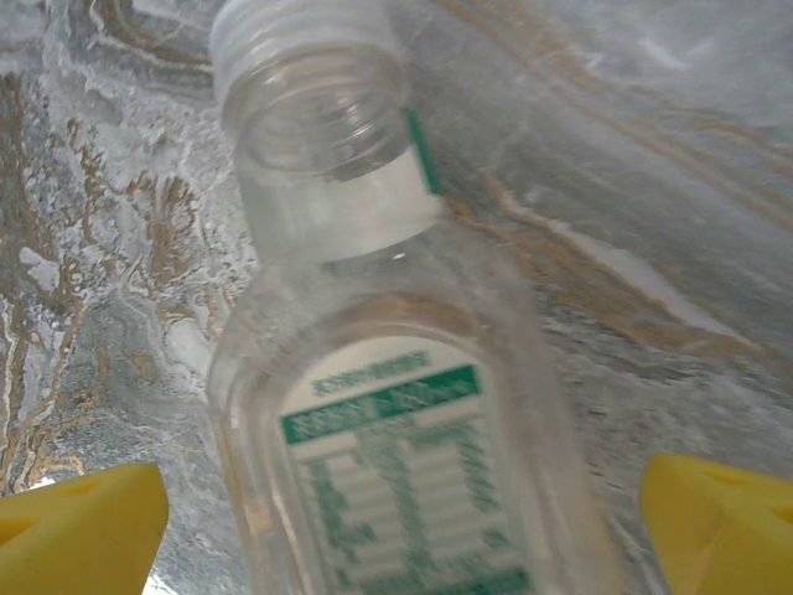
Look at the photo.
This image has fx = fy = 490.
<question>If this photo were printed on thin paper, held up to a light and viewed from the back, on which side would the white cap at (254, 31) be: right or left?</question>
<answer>right</answer>
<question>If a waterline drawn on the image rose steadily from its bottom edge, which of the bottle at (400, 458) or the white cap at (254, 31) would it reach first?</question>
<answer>the bottle</answer>
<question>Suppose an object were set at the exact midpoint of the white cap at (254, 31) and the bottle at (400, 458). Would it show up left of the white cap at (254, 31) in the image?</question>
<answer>no</answer>
